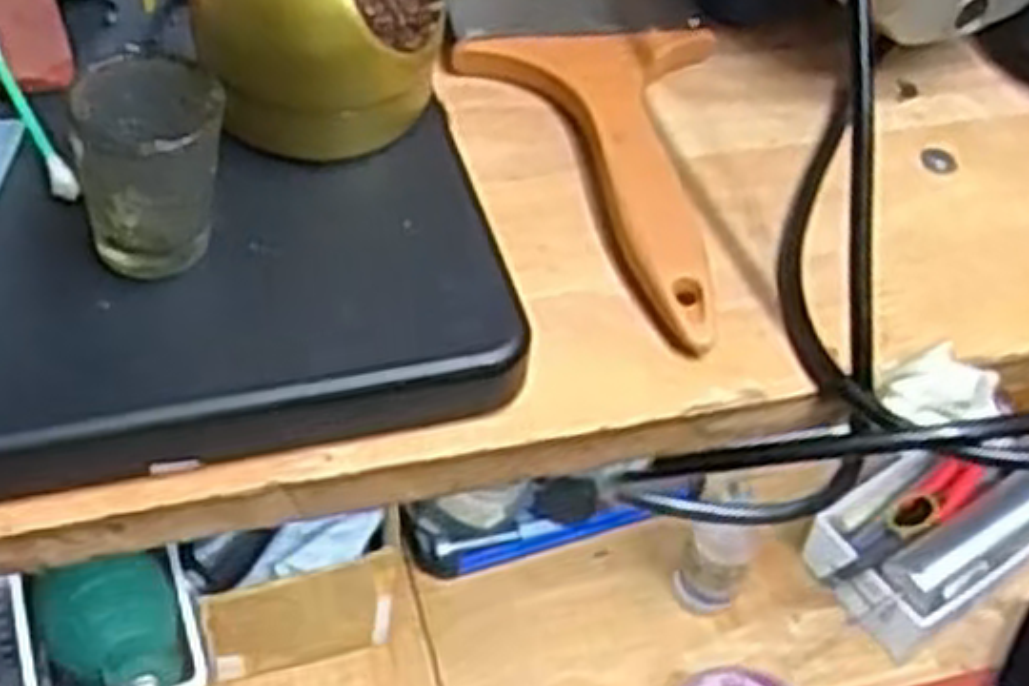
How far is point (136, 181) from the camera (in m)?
0.345
